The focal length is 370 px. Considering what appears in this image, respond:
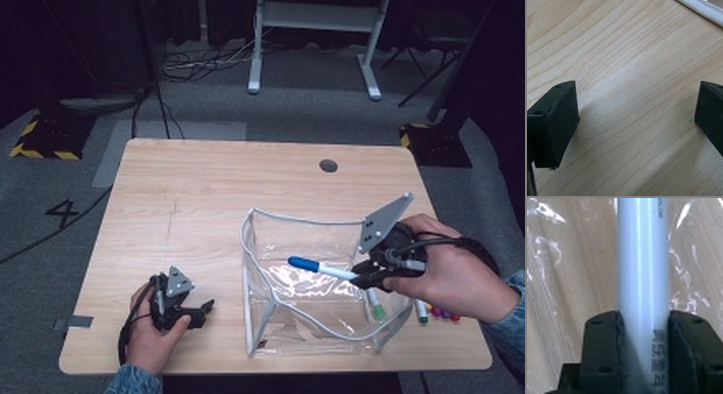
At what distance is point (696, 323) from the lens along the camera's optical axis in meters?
0.102

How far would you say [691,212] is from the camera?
324 millimetres

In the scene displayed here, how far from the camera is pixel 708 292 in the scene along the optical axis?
316 mm

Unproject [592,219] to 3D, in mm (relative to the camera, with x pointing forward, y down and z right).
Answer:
(317, -65, -28)

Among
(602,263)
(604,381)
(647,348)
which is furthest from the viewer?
(602,263)

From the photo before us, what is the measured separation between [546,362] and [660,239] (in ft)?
0.685

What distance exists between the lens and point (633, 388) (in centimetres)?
10.6

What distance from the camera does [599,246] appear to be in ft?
1.030

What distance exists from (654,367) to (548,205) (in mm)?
241

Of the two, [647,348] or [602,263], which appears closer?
[647,348]

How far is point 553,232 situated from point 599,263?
4.7 centimetres

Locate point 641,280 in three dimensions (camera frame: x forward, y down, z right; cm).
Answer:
(11.1, -0.4, 0.5)

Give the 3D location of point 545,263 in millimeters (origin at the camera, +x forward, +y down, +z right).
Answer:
(308, -27, -67)

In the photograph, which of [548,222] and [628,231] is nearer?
[628,231]

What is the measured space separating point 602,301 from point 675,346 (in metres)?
0.213

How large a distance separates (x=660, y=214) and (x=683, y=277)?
0.670ft

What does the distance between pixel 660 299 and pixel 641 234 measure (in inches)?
0.80

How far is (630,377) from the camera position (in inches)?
4.23

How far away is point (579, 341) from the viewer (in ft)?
0.977

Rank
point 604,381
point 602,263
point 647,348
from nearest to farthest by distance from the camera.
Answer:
point 604,381 → point 647,348 → point 602,263

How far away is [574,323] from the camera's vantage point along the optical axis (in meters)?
0.302

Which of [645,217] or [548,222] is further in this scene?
[548,222]

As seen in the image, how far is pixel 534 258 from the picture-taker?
0.308 meters
